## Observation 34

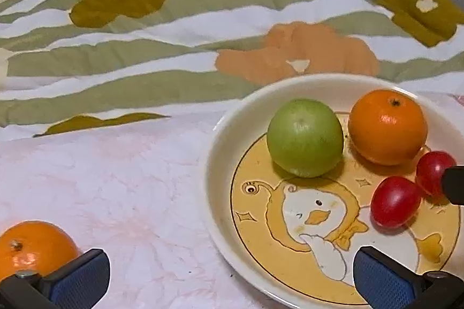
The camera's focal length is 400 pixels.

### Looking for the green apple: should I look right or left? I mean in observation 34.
right

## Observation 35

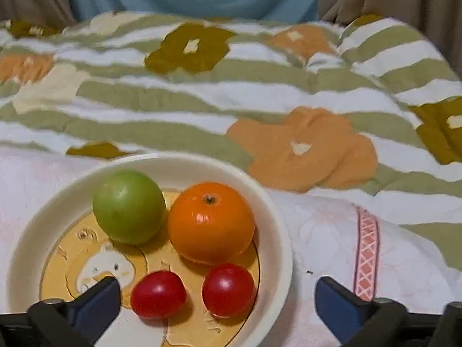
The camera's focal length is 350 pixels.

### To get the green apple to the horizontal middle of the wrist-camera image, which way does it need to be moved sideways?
right

